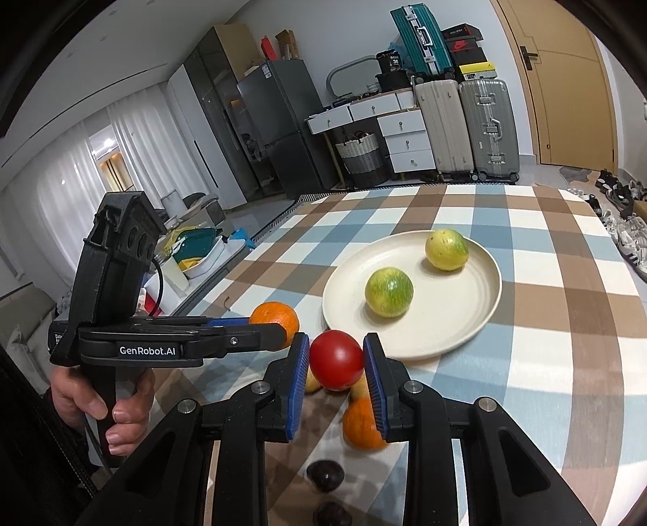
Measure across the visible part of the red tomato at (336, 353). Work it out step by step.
Real span ~ 3.2 cm
Edge pixels: (336, 330), (336, 391)
Span in the image = 391 - 330 = 61 px
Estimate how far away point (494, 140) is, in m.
1.205
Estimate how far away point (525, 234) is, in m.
0.277
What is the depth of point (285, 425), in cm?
6.4
